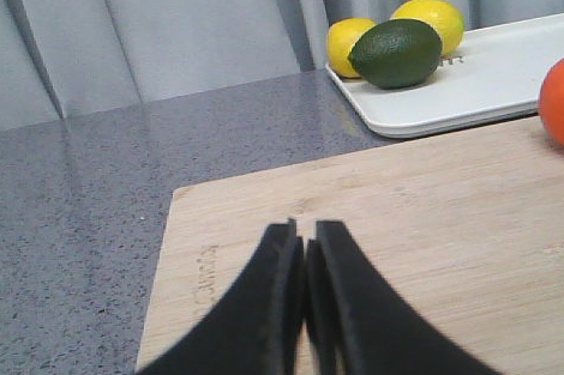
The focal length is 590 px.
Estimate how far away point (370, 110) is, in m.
0.513
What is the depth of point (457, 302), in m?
0.231
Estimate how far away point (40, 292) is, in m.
0.324
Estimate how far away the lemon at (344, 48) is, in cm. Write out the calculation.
Actual size: about 5.9 cm
Edge pixels: (337, 73), (355, 18)
Apparent size = sqrt((355 - 337)^2 + (73 - 18)^2) = 58 px
Depth = focal length * actual size / apparent size = 590 * 5.9 / 58 = 60.0 cm
